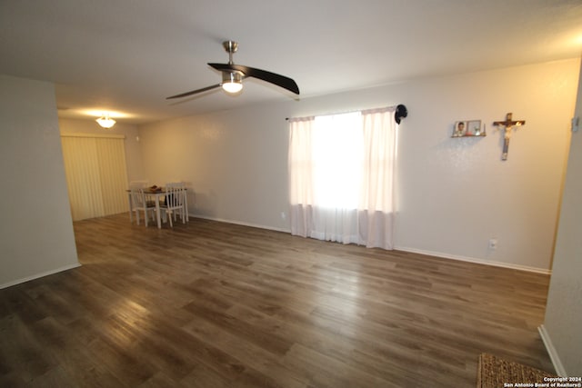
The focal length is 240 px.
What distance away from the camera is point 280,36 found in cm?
209

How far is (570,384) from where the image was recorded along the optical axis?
1.38 metres

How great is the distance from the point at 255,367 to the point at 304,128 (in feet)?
11.8

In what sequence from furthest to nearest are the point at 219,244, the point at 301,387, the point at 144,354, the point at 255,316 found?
the point at 219,244
the point at 255,316
the point at 144,354
the point at 301,387

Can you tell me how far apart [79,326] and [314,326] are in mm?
2084

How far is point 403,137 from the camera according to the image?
3516 millimetres

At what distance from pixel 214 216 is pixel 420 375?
5.20 metres

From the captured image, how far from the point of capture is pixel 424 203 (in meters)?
3.47

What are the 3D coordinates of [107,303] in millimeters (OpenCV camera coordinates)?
(-1904, 1134, 2463)

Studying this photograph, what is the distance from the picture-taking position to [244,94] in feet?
13.2

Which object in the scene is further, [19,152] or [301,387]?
[19,152]

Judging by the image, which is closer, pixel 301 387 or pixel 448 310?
pixel 301 387

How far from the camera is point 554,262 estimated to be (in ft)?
6.02

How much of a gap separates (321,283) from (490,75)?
10.8ft

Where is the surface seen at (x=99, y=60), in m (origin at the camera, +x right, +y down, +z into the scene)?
(-2.03, -1.41, 2.51)

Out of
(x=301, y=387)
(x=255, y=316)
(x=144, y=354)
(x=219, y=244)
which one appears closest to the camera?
(x=301, y=387)

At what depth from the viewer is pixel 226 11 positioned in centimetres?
171

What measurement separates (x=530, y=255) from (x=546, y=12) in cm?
267

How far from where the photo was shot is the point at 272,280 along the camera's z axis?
288cm

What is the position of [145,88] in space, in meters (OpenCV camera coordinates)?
(-2.15, -1.56, 3.50)

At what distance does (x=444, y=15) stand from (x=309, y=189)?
3002mm

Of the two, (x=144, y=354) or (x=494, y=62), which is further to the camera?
(x=494, y=62)

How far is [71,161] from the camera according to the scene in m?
5.80
